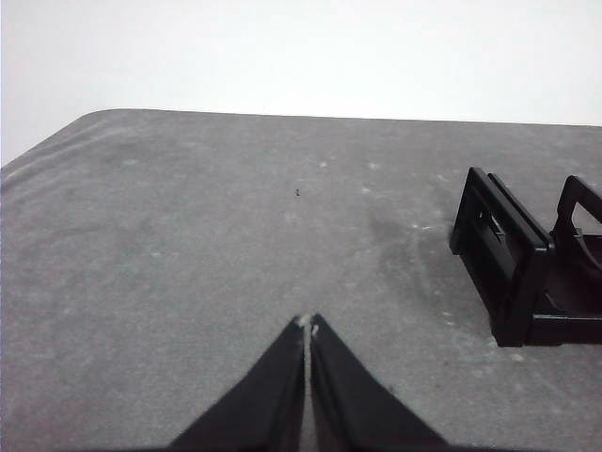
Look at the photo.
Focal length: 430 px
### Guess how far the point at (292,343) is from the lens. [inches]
I'd estimate 4.0 inches.

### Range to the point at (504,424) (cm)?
Looks like 23.6 centimetres.

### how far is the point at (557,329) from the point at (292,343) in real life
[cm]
approx 24.8 centimetres

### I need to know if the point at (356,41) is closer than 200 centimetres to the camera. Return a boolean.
true

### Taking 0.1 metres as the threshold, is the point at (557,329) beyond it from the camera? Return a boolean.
true

